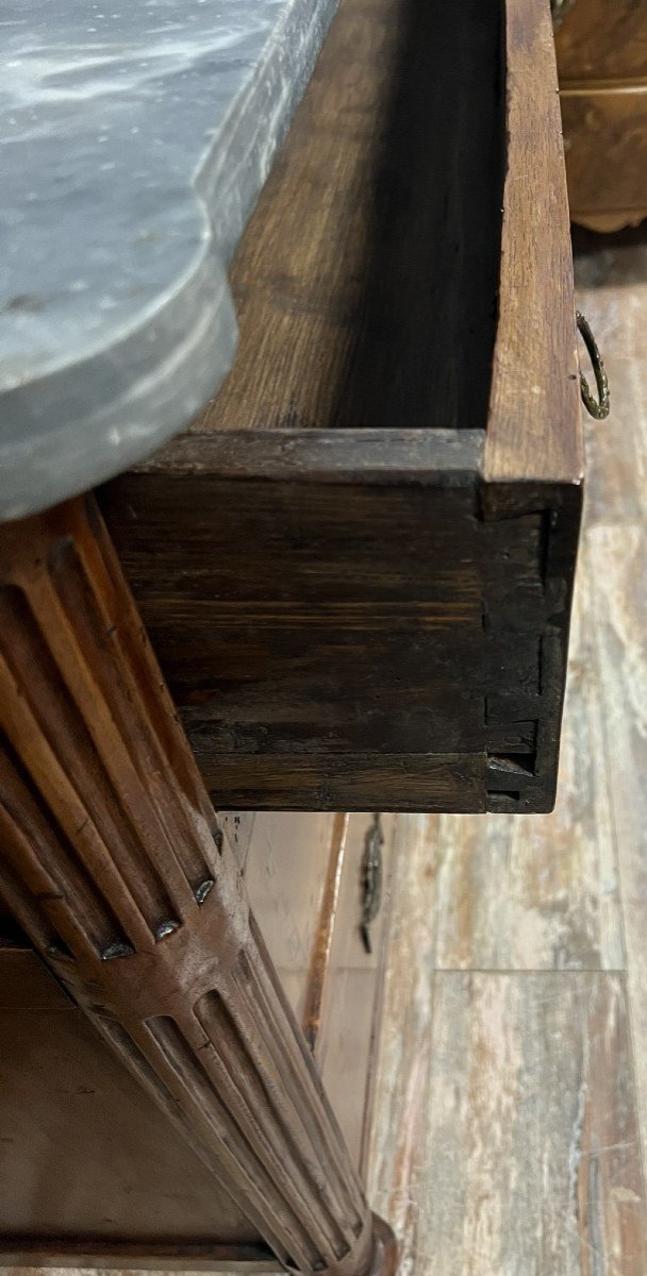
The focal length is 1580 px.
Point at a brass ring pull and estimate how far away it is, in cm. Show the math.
Location: (599, 374)
Endpoints: (578, 311), (600, 420)
Size in pixels = sqrt((600 - 578)**2 + (420 - 311)**2) = 111 px
Real size ~ 3.9 cm
Distance from the camera = focal length * real size / size in pixels = 1580 * 3.9 / 111 = 55.5 cm
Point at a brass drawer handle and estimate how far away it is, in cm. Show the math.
Location: (371, 879)
Endpoints: (366, 951), (376, 815)
Size in pixels = sqrt((376 - 366)**2 + (951 - 815)**2) = 136 px
Real size ~ 7.3 cm
Distance from the camera = focal length * real size / size in pixels = 1580 * 7.3 / 136 = 84.8 cm
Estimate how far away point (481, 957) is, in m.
0.86
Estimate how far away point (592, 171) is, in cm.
121.4
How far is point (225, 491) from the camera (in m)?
0.44
